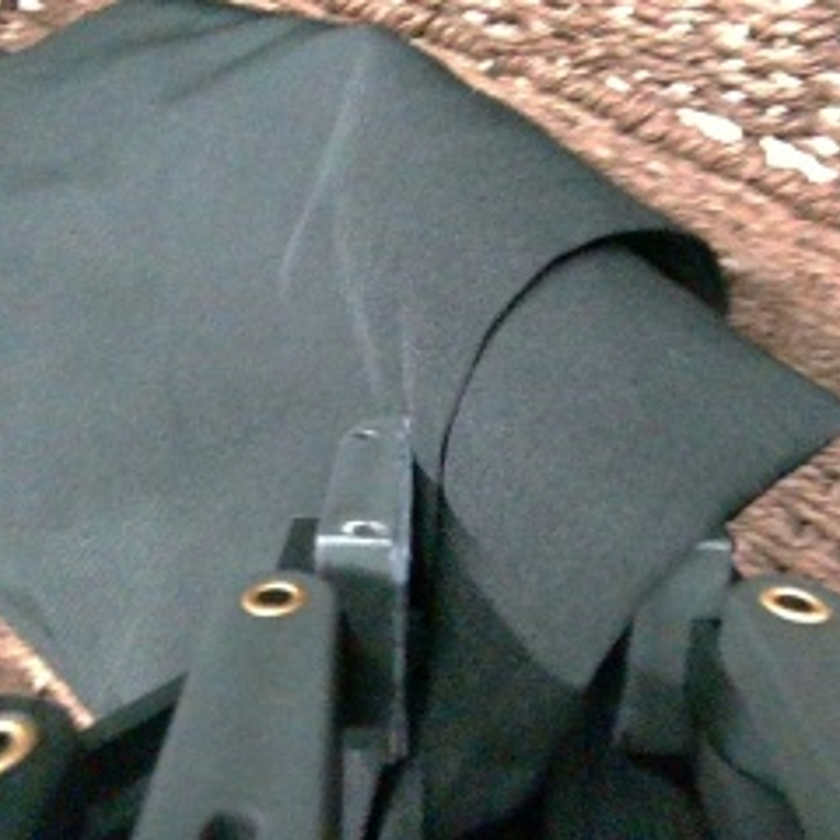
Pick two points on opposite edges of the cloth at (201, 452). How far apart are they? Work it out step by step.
Real size: about 12.0 cm
Opposite edges: (35, 645), (499, 107)
Apparent size = sqrt((499 - 35)^2 + (645 - 107)^2) = 710 px
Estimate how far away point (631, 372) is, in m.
0.080
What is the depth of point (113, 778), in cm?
6.0
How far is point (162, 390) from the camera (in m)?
0.133
